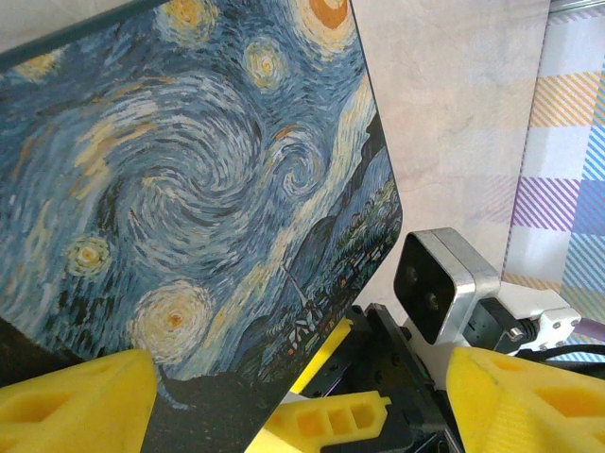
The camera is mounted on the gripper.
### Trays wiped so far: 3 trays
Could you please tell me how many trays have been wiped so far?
3 trays so far

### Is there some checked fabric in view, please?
Yes, there is.

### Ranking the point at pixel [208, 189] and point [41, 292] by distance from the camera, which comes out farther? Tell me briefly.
The point at pixel [208, 189] is further away.

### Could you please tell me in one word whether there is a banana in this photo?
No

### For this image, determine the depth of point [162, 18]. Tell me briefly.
It's about 82 mm away.

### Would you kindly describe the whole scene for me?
A flat board or tray printed with a swirling blue and yellow night-sky painting fills much of the view, resting on a pale surface. Yellow gripper parts reach in from the bottom, with black mechanical parts and a small silver and black camera-like device nearby. A colourful checked cloth lies along the right side.

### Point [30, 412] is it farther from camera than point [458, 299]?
no

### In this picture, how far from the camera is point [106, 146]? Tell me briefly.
Estimated at 79 mm.

